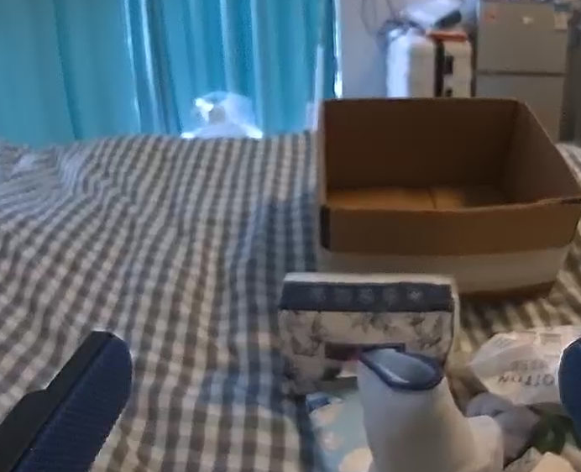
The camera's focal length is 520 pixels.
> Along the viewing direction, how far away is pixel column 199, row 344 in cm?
around 40.9 cm
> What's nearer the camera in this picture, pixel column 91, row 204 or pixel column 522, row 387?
pixel column 522, row 387
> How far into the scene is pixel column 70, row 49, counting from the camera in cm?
around 161.9 cm
